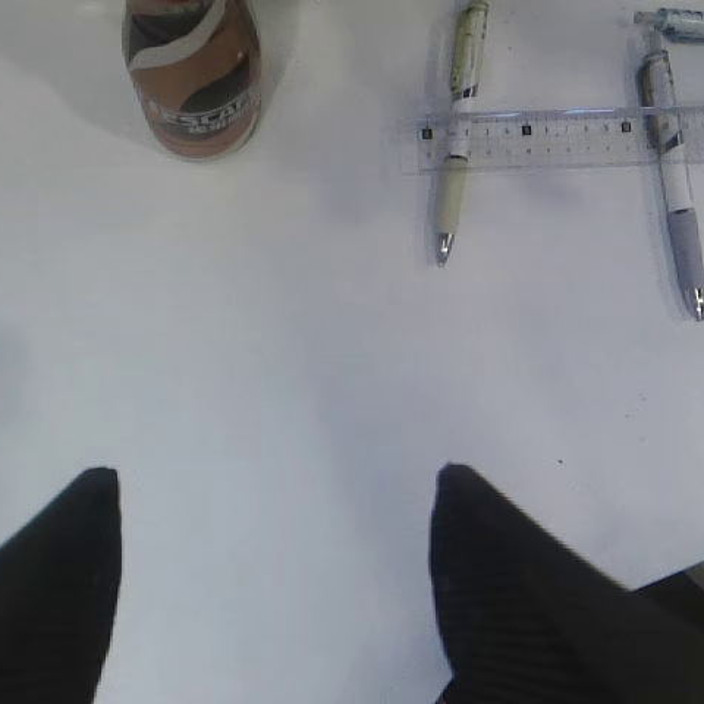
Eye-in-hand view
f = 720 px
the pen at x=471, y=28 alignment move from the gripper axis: right by 0.102 metres; up by 0.083 metres
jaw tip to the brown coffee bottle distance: 0.198 metres
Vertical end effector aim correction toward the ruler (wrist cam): up
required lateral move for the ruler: right
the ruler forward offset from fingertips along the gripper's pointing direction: 0.281 metres
